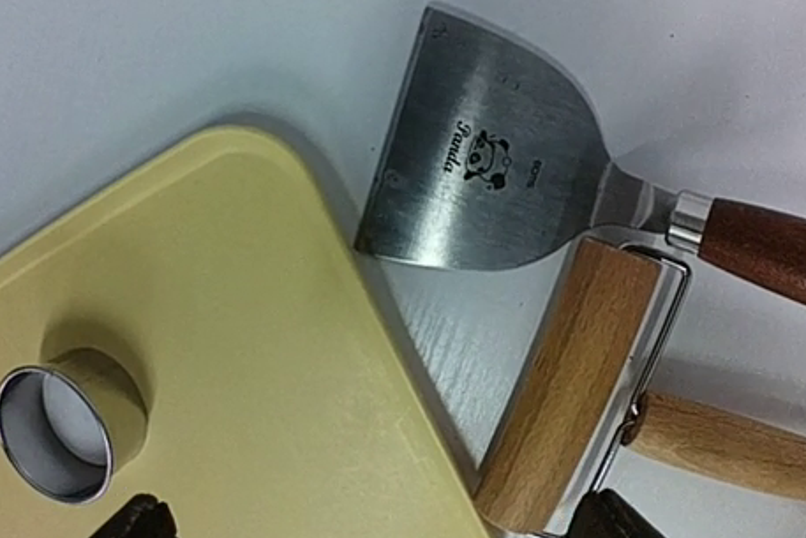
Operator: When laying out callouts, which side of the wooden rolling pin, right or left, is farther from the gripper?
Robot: Right.
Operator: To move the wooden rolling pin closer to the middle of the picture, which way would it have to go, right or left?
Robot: Left.
